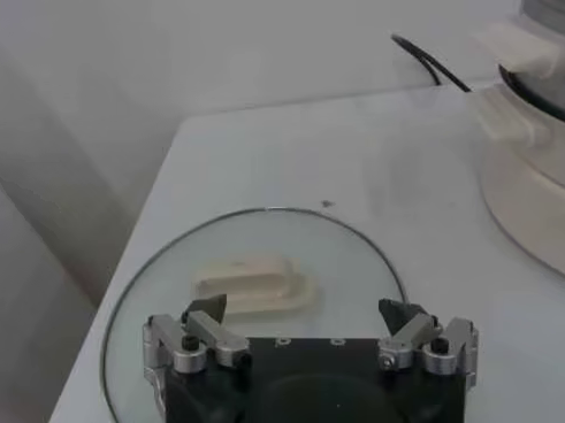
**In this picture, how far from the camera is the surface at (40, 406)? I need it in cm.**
65

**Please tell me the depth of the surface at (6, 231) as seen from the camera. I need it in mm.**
611

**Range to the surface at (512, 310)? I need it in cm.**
33

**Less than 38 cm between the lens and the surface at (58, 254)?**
Nope.

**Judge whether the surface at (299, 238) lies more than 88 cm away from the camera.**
Nope.

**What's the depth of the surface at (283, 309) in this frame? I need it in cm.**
36

